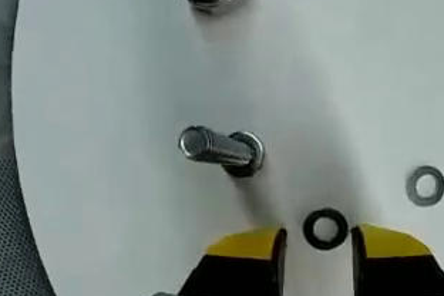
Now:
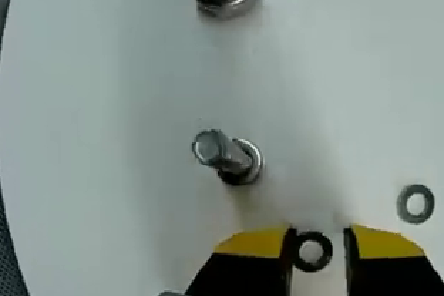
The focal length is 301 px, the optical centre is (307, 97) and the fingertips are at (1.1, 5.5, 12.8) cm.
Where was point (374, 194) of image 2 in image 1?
[383, 177]
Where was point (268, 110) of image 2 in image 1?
[267, 101]
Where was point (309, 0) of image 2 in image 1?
out of view
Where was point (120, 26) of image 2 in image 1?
[115, 32]
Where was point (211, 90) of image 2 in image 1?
[209, 86]
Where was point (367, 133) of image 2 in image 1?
[371, 116]
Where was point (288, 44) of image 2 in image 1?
[283, 34]
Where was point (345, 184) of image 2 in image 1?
[352, 168]
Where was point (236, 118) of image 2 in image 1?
[234, 112]
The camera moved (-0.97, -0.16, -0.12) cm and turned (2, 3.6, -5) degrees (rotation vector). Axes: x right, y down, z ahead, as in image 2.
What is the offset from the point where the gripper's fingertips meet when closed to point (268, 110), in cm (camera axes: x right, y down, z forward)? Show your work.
In image 1: (267, 101)
Lens distortion: small
Without the rotation = (267, 101) rotated by (-2, -3.6, 5) degrees = (247, 107)
Disparity in x = 247 - 268 = -21 px
Pixels from centre = 247 - 307 = -60 px
Depth = (focal length × move right - pixels from centre × move ahead) / disparity = (301 × (-0.97) - (-60) × (-0.12)) / (-21) = (-291.97 - 7.2) / (-21) = -299.17 / (-21) = 14.2 cm
Right of the camera = (x - centre x) × depth / focal length = (268 - 307) × 14.2 / 301 = -1.8 cm
Down from the camera = (y - centre y) × depth / focal length = (110 - 97) × 14.2 / 301 = 0.6 cm
Offset = (right, down, depth) - fingertips = (-1.8, 0.6, 14.2) - (1.1, 5.5, 12.8) = (-2.9, -4.9, 1.4) cm
Between the fingers? no
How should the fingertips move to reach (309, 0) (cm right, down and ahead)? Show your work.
In image 1: out of view, so can't triangulate
Estimated depth ≈ 16.4 cm
Right of the camera ≈ 0.1 cm
Down from the camera ≈ -5.5 cm
Offset = (right, down, depth) - fingertips = (0.1, -5.5, 16.4) - (1.1, 5.5, 12.8) = (-1.0, -11.0, 3.6) cm
Between the fingers? no
